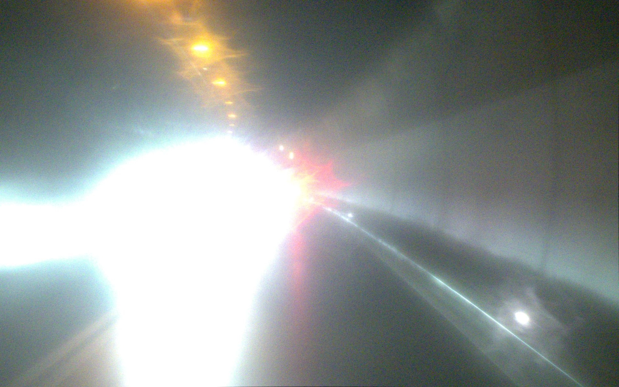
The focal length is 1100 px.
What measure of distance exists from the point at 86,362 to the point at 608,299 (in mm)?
5392

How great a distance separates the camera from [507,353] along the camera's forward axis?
9.40 metres

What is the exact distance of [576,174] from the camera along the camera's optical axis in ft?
44.2

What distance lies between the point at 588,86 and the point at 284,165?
17333mm

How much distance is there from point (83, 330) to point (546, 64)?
7944 millimetres

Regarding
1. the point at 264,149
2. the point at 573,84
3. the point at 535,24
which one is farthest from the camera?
the point at 264,149

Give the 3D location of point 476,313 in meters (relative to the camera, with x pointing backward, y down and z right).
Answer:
(-11.72, 1.31, 1.79)

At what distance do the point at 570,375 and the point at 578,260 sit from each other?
197 inches

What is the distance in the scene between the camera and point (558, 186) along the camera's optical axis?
1454 cm

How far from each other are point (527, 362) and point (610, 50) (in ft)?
15.0

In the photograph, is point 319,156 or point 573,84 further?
point 319,156

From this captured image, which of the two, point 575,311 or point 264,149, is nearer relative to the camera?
point 575,311

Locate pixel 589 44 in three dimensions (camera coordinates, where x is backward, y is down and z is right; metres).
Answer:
(-12.45, -1.62, 3.17)

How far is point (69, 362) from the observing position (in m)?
8.95

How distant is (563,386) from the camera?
26.1 feet

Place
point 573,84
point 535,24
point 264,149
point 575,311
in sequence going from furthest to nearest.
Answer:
point 264,149
point 535,24
point 573,84
point 575,311

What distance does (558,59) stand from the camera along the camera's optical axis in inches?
564

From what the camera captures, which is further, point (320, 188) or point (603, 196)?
point (320, 188)

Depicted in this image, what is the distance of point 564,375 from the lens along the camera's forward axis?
7.68 metres

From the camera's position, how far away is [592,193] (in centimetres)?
1303

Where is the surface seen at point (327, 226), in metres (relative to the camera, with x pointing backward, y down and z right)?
(-29.57, 0.98, 0.53)

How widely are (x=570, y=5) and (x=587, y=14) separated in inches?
32.3

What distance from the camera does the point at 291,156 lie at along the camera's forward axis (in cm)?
2966
